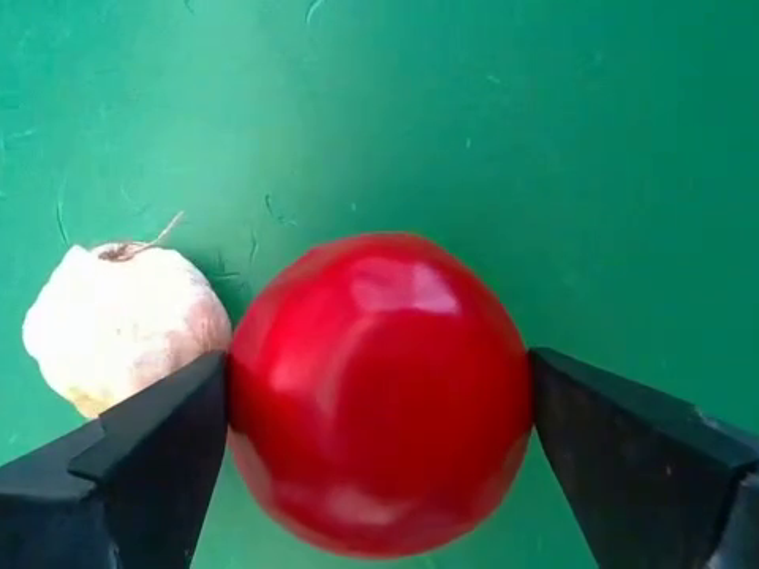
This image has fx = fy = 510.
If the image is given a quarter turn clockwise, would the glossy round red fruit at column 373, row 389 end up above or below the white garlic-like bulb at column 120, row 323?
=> Below
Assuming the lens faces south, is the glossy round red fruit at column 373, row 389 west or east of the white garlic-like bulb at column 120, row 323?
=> West
